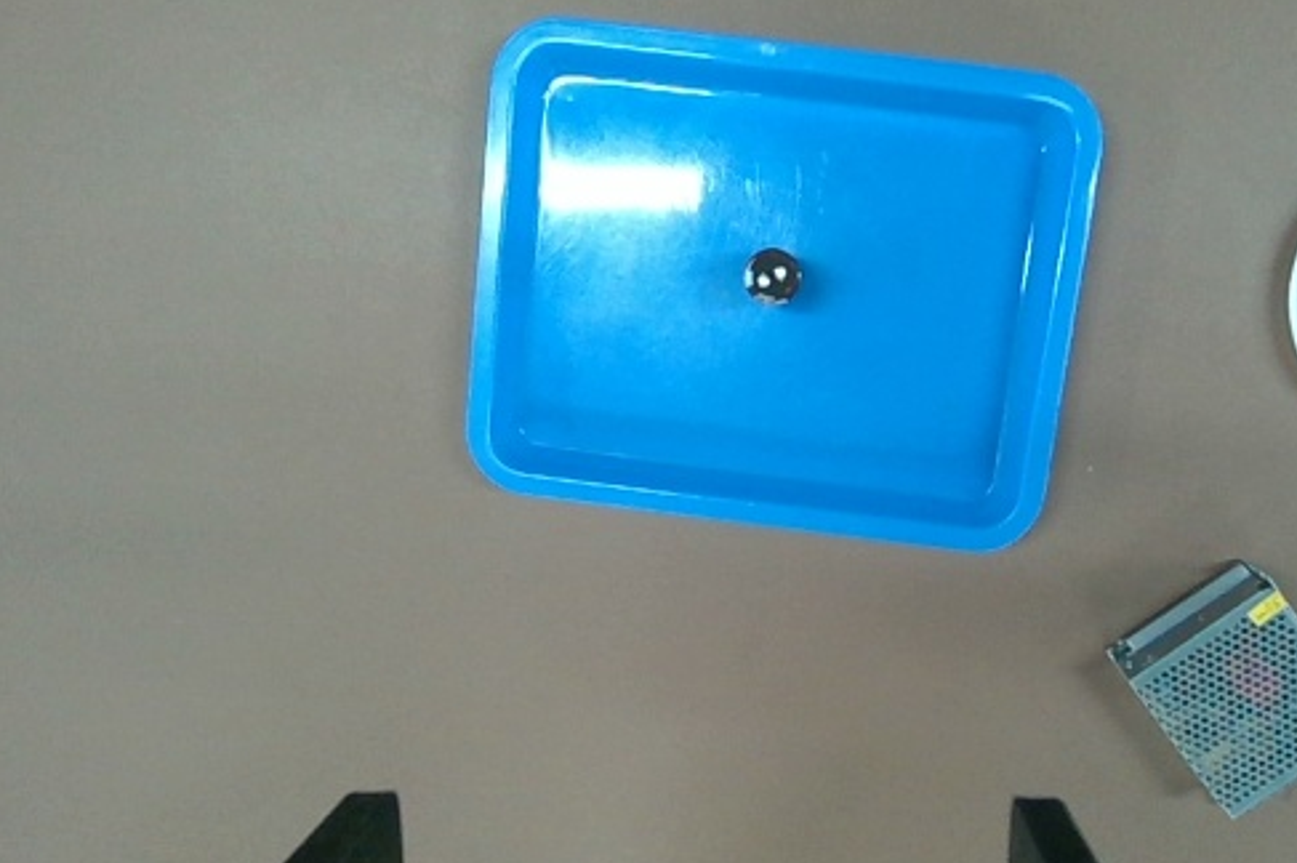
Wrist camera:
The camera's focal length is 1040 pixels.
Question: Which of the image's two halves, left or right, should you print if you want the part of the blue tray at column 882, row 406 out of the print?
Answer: Left.

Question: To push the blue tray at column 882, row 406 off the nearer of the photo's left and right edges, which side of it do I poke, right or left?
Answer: Left.

